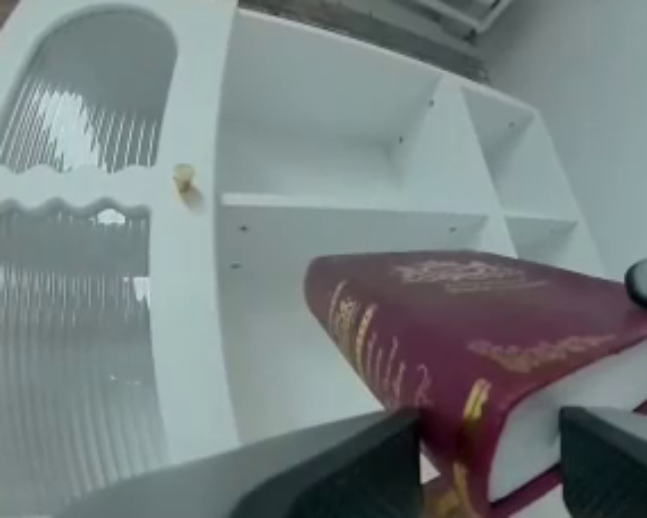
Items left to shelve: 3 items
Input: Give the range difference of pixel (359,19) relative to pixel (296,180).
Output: 0.39 m
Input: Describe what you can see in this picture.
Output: A thick dark red book with gold decoration is at the gripper's jaws, in front of a white cabinet with empty shelves and a ribbed glass door.
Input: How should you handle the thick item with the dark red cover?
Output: Grip it firmly across its covers so it stays shut, and set it down gently to protect its corners.
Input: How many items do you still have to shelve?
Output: 3 items
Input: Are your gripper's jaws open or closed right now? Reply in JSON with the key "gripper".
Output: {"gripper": "open"}
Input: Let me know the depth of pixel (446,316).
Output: 0.12 m
